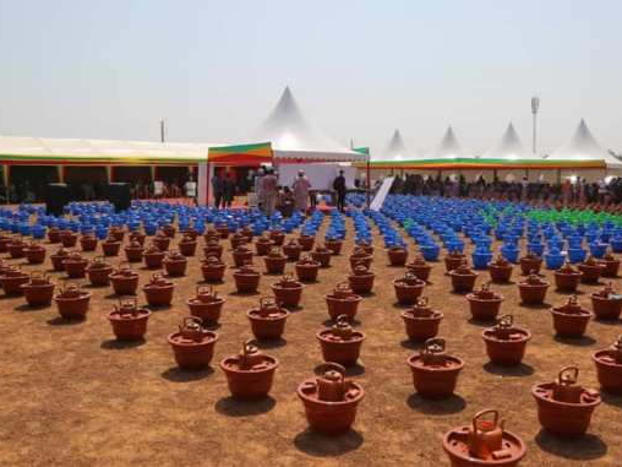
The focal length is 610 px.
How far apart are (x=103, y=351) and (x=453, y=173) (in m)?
44.8

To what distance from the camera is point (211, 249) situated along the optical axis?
14.3 m

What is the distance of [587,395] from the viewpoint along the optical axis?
4.96 m

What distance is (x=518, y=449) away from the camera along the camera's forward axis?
13.1 ft

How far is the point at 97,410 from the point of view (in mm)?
5821

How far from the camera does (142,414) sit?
570cm

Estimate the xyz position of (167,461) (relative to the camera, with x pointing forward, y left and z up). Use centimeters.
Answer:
(479, 111, -177)

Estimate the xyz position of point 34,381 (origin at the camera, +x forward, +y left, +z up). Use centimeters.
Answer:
(661, 292, -157)

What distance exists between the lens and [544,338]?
310 inches

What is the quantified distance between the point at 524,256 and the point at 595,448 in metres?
9.39

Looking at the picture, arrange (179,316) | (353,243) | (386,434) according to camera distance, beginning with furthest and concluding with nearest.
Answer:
(353,243) → (179,316) → (386,434)

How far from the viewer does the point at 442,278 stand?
12.1 m

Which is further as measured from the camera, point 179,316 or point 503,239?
point 503,239

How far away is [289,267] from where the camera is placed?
1389 cm

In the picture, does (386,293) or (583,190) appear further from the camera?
(583,190)

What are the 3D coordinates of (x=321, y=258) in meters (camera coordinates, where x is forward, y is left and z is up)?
(13.44, -0.24, -0.54)

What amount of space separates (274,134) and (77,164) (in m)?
14.8

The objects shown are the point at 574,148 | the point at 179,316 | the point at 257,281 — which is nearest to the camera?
the point at 179,316

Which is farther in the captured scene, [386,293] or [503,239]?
[503,239]

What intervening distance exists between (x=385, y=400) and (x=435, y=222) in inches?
623

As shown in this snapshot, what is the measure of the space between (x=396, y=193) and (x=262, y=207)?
2315cm

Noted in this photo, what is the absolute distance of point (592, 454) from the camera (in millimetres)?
4704

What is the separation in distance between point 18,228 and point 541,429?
1888 cm
